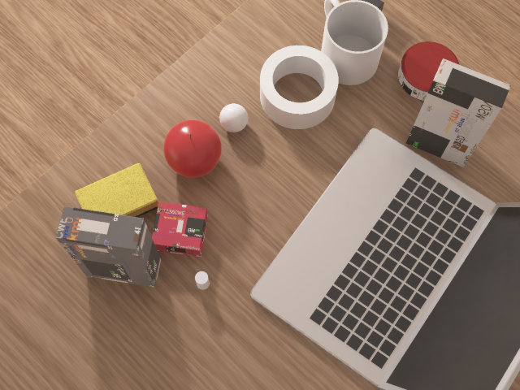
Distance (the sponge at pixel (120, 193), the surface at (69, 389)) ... 26.3 centimetres.
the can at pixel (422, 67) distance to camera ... 108.9 centimetres.
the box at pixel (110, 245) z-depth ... 84.8 centimetres.
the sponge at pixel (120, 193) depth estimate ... 102.2 centimetres.
